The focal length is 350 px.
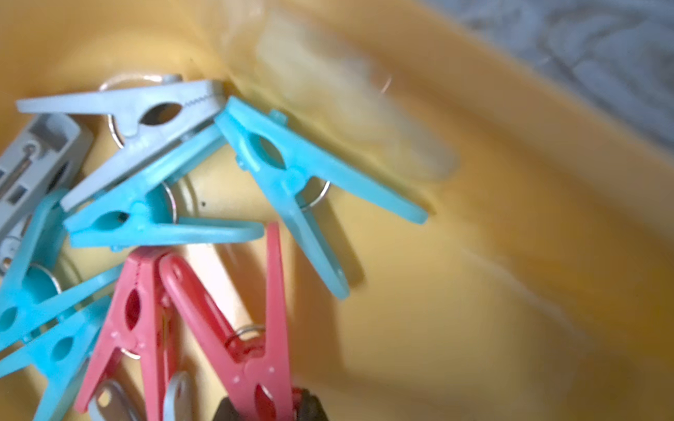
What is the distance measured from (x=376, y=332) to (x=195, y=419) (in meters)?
0.066

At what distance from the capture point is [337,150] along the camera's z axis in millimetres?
97

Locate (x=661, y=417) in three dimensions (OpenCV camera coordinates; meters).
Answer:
(0.085, 0.052, 0.112)

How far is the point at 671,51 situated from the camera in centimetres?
10.1

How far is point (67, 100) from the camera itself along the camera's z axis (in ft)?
0.262

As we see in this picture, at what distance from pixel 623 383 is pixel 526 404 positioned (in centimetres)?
2.4

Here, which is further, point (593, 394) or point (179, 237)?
point (593, 394)

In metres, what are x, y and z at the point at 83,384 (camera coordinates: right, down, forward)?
(-0.077, 0.050, 0.093)

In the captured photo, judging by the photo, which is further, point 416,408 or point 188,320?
point 416,408

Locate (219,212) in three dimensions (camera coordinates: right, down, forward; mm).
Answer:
(-35, 1, 98)

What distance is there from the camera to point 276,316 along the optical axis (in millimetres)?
89

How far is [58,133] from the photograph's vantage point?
0.084m

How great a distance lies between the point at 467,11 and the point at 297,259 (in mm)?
75

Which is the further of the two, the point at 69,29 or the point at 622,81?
the point at 622,81

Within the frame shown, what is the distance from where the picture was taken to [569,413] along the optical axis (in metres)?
0.111

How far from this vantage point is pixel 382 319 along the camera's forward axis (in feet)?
0.344

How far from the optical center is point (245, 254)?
0.101 metres

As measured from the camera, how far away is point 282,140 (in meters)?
0.086

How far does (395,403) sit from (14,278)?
0.394ft

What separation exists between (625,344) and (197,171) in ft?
0.405

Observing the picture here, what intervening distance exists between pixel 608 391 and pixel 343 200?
3.43 inches
